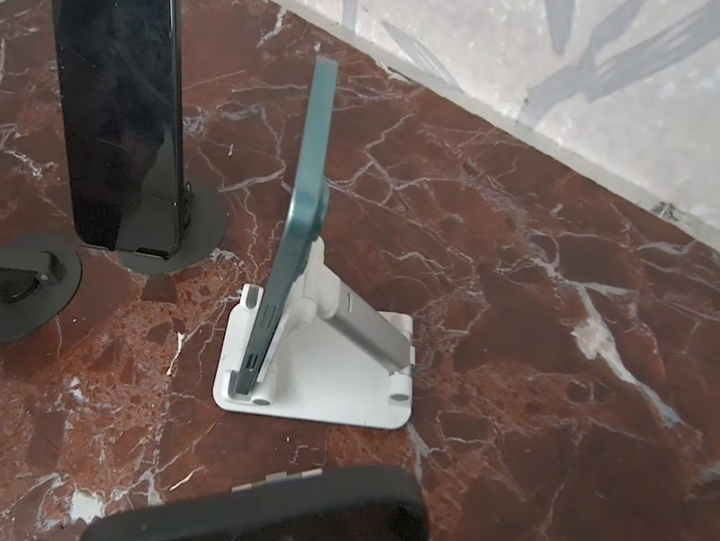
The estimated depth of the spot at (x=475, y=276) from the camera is 0.313 m.
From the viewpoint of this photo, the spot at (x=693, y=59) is 0.320 m away.
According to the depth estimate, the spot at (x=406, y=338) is 0.258 m from the camera.
